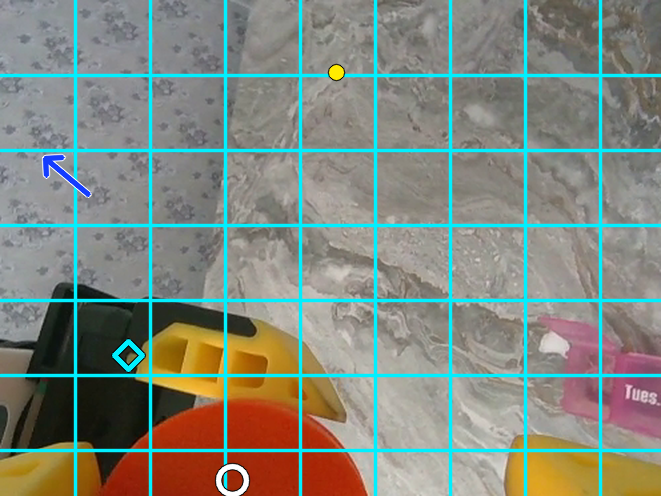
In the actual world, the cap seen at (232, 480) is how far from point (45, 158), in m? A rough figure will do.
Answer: Measured point to point, the cap seen at (232, 480) and point (45, 158) are 0.70 m apart.
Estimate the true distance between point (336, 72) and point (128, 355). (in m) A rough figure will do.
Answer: The distance from point (336, 72) to point (128, 355) is 0.47 m.
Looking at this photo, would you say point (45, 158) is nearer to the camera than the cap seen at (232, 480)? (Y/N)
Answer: N
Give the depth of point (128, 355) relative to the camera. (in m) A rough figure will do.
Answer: Point (128, 355) lies at roughly 0.16 m from the camera.
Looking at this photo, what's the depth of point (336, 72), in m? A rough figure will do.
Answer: In this image, the depth of point (336, 72) is roughly 0.56 m.
